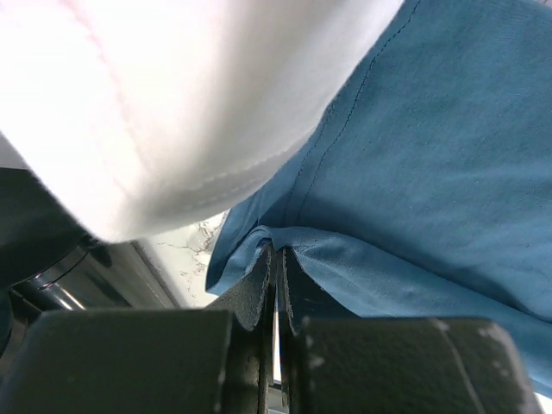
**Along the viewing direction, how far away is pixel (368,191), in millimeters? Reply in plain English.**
Pixel (368,191) appears at a camera distance of 143 mm.

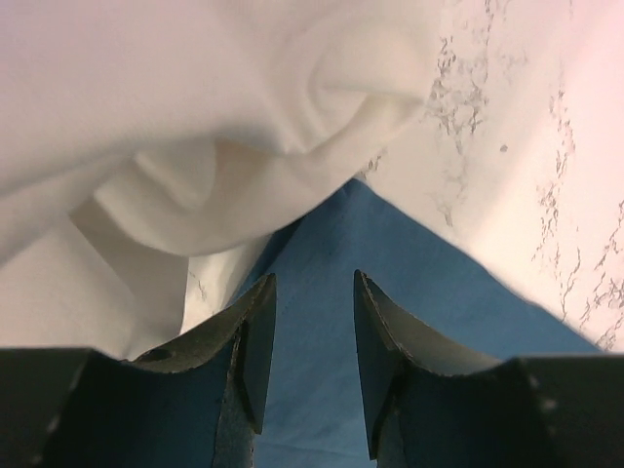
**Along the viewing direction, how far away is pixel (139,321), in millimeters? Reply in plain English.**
Pixel (139,321) appears at a camera distance of 100 mm.

